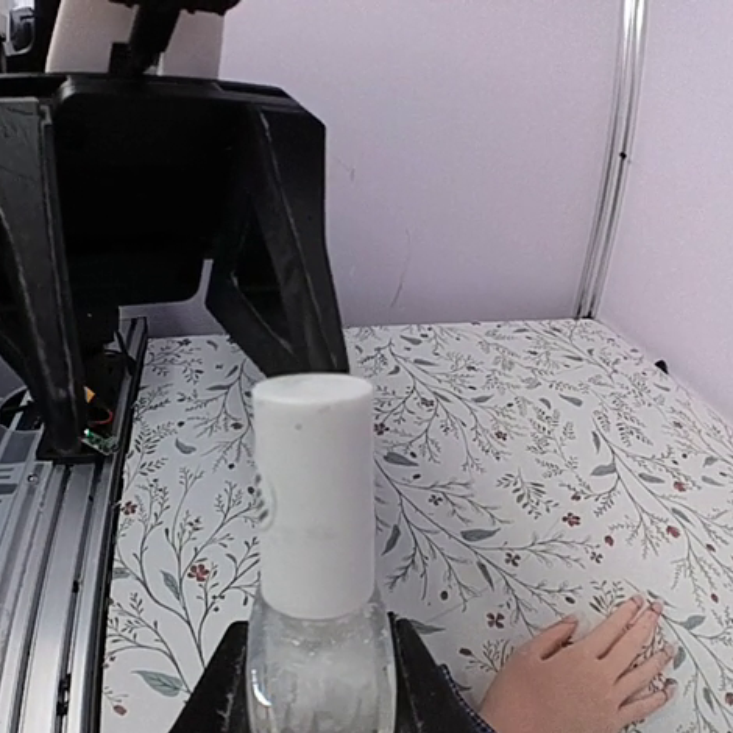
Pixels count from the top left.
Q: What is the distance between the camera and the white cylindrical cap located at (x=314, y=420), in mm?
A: around 59 mm
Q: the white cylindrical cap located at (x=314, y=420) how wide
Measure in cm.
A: around 1.3 cm
